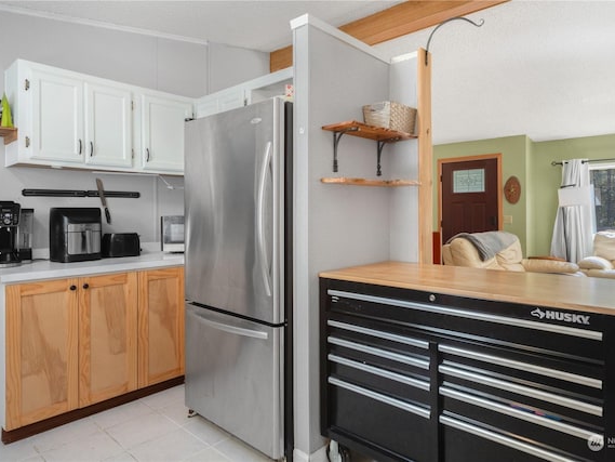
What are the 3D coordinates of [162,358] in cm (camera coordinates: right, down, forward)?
(-98, 86, 280)

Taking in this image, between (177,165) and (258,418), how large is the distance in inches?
77.8

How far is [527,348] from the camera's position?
50.4 inches

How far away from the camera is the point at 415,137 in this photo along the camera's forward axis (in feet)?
7.26

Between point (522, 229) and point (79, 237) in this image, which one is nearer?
point (79, 237)

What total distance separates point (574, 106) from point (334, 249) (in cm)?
456

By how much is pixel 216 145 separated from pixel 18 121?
1.28 m

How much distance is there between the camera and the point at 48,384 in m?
2.30

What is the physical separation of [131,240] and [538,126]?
5739 mm

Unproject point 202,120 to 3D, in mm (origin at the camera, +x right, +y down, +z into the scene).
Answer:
(-570, -601, 2245)

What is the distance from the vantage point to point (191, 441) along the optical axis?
86.8 inches

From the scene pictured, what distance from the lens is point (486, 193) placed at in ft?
22.7

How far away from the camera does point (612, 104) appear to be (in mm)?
4784

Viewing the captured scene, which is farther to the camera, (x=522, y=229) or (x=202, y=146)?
(x=522, y=229)

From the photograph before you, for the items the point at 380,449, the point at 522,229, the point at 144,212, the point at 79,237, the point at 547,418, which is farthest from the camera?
the point at 522,229

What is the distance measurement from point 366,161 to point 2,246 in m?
2.20

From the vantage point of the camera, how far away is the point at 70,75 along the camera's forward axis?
261 cm

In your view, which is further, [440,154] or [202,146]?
[440,154]

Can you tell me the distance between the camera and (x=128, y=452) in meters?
2.11

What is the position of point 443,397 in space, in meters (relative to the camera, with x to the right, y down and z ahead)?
(0.51, 0.62, 1.50)

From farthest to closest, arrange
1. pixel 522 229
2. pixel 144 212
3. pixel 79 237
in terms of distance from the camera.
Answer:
pixel 522 229, pixel 144 212, pixel 79 237

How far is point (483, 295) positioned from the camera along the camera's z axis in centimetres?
136

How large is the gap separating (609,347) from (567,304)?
15 cm
